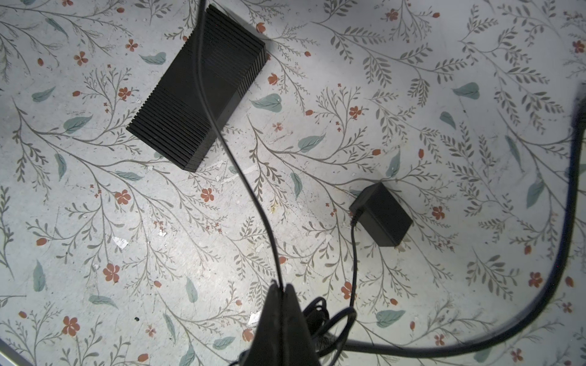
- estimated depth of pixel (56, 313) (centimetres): 21.1
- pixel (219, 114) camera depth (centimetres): 19.9
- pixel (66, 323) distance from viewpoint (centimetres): 21.1
